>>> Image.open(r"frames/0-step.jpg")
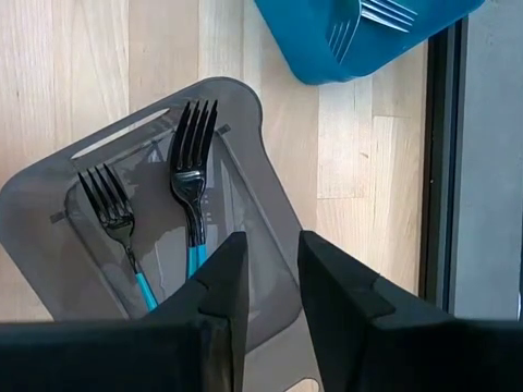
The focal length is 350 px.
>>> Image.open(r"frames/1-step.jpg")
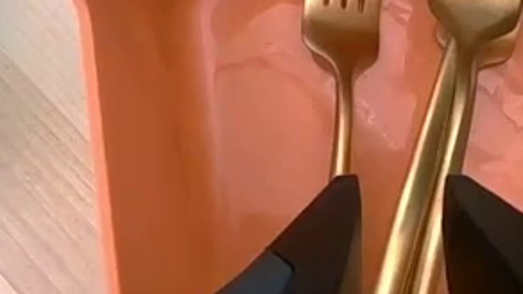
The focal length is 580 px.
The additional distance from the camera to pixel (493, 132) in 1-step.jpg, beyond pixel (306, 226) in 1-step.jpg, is 82 mm.
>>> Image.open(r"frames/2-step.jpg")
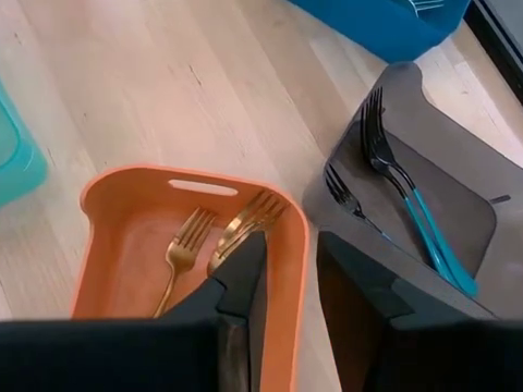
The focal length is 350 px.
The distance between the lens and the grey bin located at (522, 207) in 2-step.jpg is 322 mm.
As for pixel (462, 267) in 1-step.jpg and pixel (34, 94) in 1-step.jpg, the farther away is pixel (34, 94) in 1-step.jpg.
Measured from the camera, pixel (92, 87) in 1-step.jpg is 139 mm away.
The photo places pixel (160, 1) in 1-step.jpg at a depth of 172 mm.
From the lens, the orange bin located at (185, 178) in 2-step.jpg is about 232 mm away.
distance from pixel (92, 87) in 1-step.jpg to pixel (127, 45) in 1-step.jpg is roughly 21 mm
